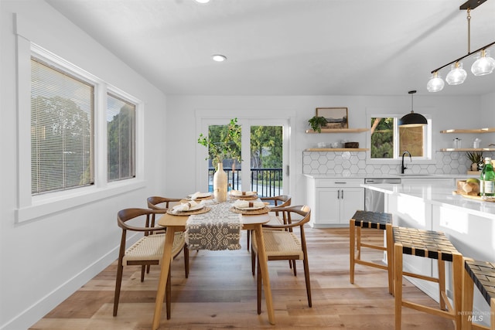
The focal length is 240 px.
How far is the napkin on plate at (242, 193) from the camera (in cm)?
259.6
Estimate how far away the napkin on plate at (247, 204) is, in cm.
192.2
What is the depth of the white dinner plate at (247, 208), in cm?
186.4
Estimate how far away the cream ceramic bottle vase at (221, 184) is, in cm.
227.3
